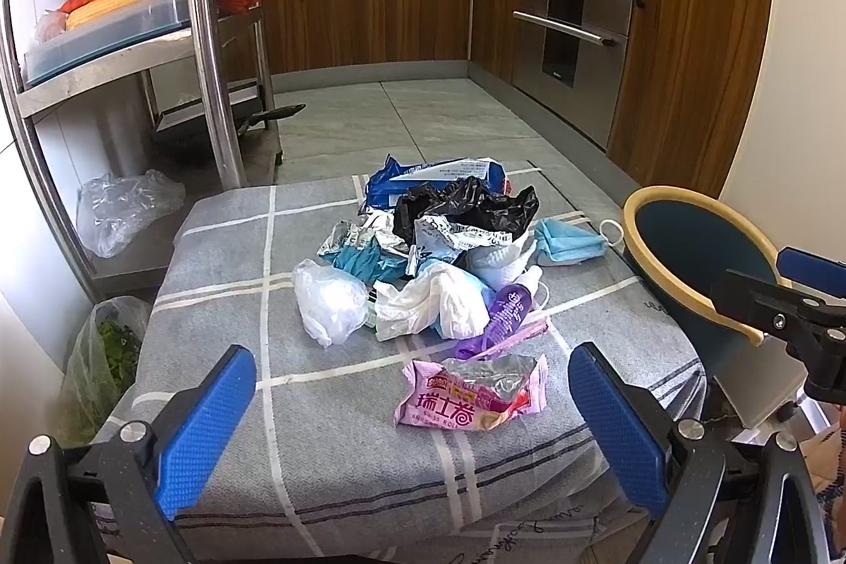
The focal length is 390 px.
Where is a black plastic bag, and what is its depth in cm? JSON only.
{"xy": [464, 202], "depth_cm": 30.3}
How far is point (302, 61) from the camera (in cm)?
156.6
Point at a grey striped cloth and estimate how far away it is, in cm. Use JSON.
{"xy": [317, 472], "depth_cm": 22.6}
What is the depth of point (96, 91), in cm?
59.9
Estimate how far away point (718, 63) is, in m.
0.494
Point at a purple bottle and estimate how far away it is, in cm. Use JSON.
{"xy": [510, 307], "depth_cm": 30.7}
